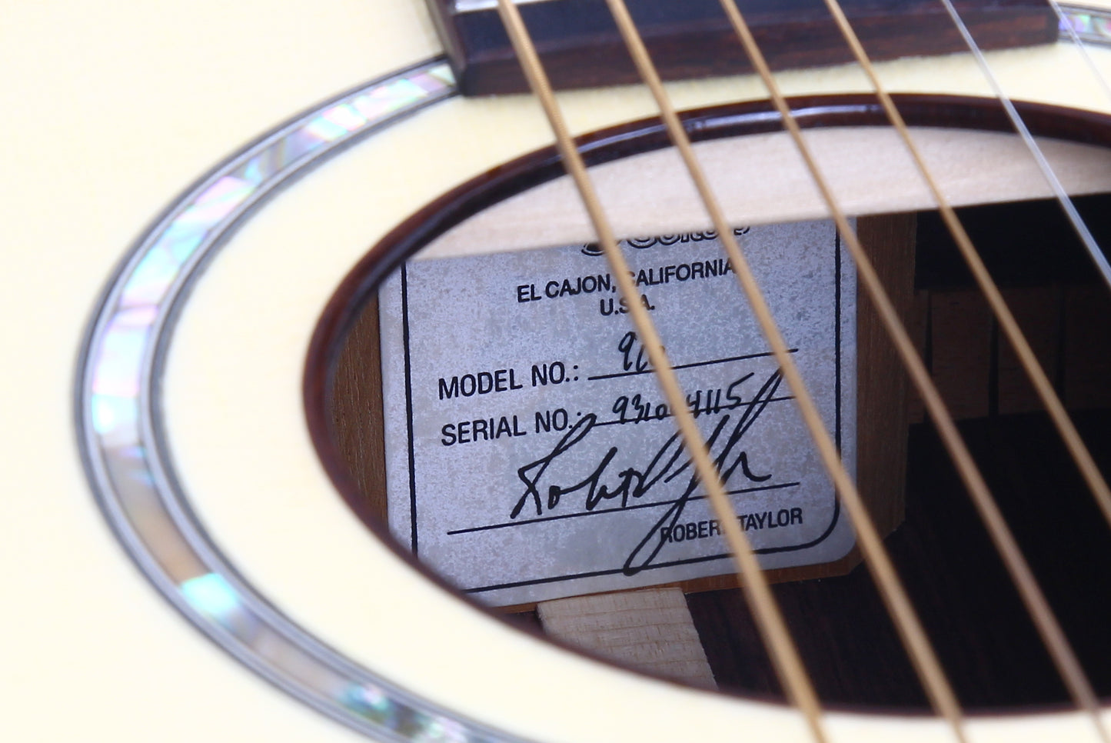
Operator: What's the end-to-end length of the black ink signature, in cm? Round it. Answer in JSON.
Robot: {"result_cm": 4}
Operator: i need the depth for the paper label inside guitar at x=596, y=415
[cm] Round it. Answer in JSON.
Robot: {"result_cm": 22}
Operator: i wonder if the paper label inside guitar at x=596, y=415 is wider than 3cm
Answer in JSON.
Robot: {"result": true}
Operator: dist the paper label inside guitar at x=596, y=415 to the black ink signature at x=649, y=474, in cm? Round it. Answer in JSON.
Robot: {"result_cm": 1}
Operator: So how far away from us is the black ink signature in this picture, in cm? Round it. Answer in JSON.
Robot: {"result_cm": 22}
